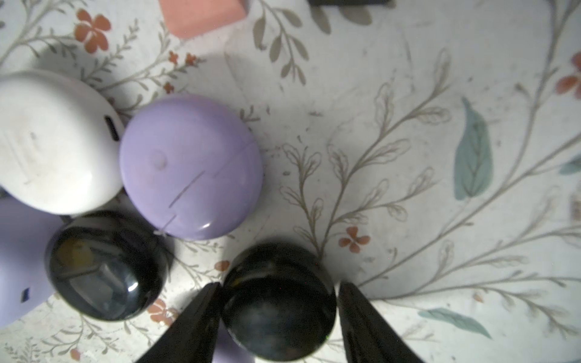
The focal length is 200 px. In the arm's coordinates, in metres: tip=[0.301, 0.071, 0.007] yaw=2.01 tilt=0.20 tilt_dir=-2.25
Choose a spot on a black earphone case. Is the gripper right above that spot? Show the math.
Black earphone case: at (278, 310)
Where the gripper would land: (283, 293)
Error right in the image ≈ 0.000 m
Error up in the image ≈ 0.009 m (measured parallel to the ground, though from here the point appears below the landing spot)
Image right, in the arm's axes = (cos(yaw), sin(yaw)) = (cos(2.01), sin(2.01)) = (-0.425, 0.905)
Image up, in the arm's axes = (-sin(yaw), cos(yaw)) = (-0.905, -0.425)
Move = error right × image right + error up × image up = 0.000 × (-0.425, 0.905) + 0.009 × (-0.905, -0.425) = (-0.008, -0.004) m
New position = tip + move = (0.301, 0.071) + (-0.008, -0.004) = (0.293, 0.067) m
Distance to move = √((-0.008)² + (-0.004)²) = 0.009 m
Lined up (within 0.02 m)? 0.009 < 0.02, so yes
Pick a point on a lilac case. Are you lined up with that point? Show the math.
Lilac case: at (192, 166)
Where the gripper would land: (283, 293)
Error right in the image ≈ -0.028 m
Error up in the image ≈ 0.061 m
Image right, in the arm's axes = (cos(yaw), sin(yaw)) = (cos(2.01), sin(2.01)) = (-0.425, 0.905)
Image up, in the arm's axes = (-sin(yaw), cos(yaw)) = (-0.905, -0.425)
Move = error right × image right + error up × image up = -0.028 × (-0.425, 0.905) + 0.061 × (-0.905, -0.425) = (-0.043, -0.051) m
New position = tip + move = (0.301, 0.071) + (-0.043, -0.051) = (0.258, 0.020) m
Distance to move = √((-0.043)² + (-0.051)²) = 0.067 m
Lined up (within 0.02 m)? 0.067 ≥ 0.02, so no
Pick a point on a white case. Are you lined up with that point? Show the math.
White case: at (53, 141)
Where the gripper would land: (283, 293)
Error right in the image ≈ -0.076 m
Error up in the image ≈ 0.067 m
Image right, in the arm's axes = (cos(yaw), sin(yaw)) = (cos(2.01), sin(2.01)) = (-0.425, 0.905)
Image up, in the arm's axes = (-sin(yaw), cos(yaw)) = (-0.905, -0.425)
Move = error right × image right + error up × image up = -0.076 × (-0.425, 0.905) + 0.067 × (-0.905, -0.425) = (-0.028, -0.097) m
New position = tip + move = (0.301, 0.071) + (-0.028, -0.097) = (0.273, -0.026) m
Distance to move = √((-0.028)² + (-0.097)²) = 0.101 m
Lined up (within 0.02 m)? 0.101 ≥ 0.02, so no
